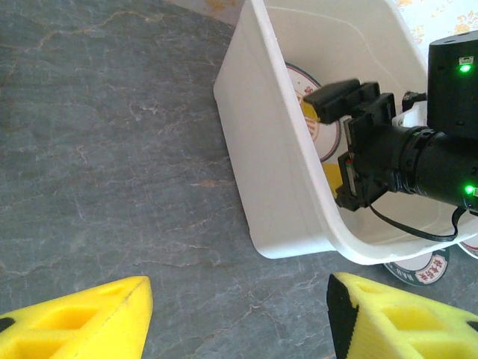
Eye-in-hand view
The distance from the gripper fingertips to the plastic bin at [269, 149] is what?
Approx. 22.6 centimetres
